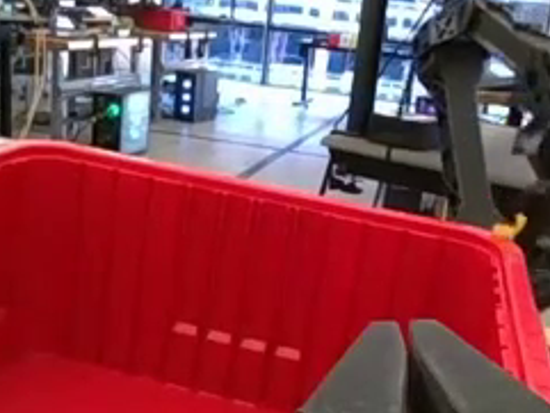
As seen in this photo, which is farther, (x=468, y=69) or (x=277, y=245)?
(x=468, y=69)

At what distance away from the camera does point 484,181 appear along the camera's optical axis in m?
0.806

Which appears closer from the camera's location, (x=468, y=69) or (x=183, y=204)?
(x=183, y=204)

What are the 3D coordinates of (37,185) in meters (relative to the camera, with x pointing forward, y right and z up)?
(0.638, -0.198, 0.017)

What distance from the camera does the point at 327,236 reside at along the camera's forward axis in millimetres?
633

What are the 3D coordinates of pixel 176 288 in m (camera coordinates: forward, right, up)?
(0.665, -0.086, -0.073)

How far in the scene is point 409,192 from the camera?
1.387 m

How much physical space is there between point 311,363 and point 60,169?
276 millimetres

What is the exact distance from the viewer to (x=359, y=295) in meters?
0.636

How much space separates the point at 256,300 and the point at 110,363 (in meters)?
0.148

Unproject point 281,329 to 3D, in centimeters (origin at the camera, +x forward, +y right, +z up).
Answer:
(65.3, 0.7, -10.9)

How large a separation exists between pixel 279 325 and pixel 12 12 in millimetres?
4638

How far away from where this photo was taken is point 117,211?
2.177 feet

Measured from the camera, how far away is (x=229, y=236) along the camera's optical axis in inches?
25.54

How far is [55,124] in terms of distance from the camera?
524.7cm

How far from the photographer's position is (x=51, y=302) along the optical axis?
0.665 m

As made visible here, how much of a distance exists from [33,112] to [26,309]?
471.2cm

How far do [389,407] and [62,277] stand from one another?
628 millimetres

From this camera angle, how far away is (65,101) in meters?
5.481

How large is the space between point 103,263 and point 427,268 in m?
0.287
